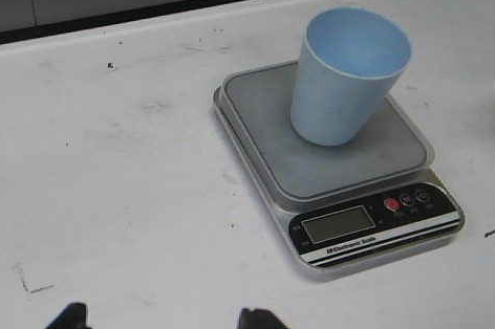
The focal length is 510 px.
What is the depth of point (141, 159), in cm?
44.7
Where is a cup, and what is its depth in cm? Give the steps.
Pixel: (357, 52)
Opposite edges: (302, 49), (380, 102)
Apparent size = √((380 - 302)² + (102 - 49)²) = 94 px
True size ≈ 6.7 cm
Distance from the camera = focal length · true size / apparent size = 510 · 6.7 / 94 = 36.4 cm
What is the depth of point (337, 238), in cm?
38.9
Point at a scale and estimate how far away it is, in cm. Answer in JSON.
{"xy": [354, 205], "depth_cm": 40.6}
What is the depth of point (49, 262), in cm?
38.7
